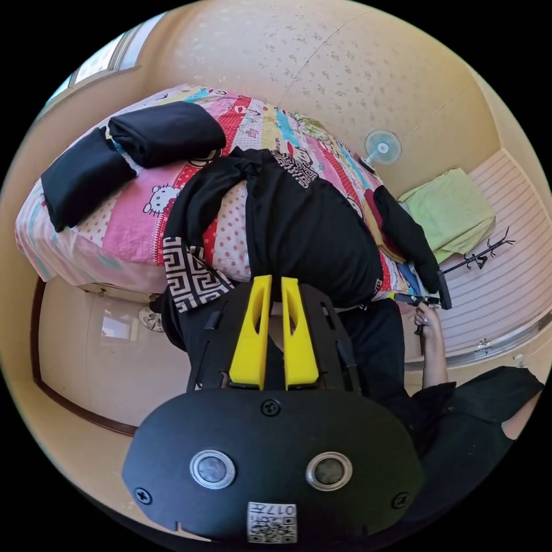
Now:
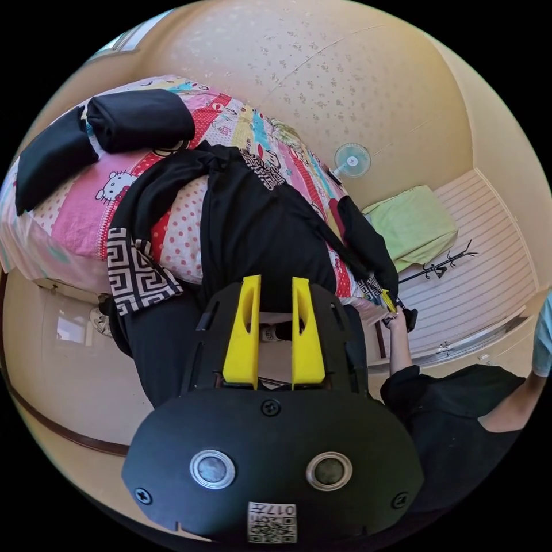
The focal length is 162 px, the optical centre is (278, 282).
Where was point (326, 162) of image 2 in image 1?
[357, 151]
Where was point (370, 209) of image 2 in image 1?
[406, 196]
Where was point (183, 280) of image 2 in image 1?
[234, 279]
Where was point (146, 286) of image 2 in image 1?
[202, 285]
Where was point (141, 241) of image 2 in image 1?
[195, 247]
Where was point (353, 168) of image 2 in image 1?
[385, 155]
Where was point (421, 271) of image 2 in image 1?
[463, 261]
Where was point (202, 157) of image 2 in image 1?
[237, 164]
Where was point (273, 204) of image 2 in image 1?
[310, 201]
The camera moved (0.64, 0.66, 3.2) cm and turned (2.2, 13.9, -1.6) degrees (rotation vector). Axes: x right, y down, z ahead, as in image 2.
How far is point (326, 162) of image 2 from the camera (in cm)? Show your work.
Same point in image 1: (357, 151)
Lens distortion: too large to triangulate
Depth ≈ 177.9 cm
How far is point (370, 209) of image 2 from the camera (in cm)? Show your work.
Same point in image 1: (406, 196)
Lens distortion: too large to triangulate
Depth ≈ 246.2 cm
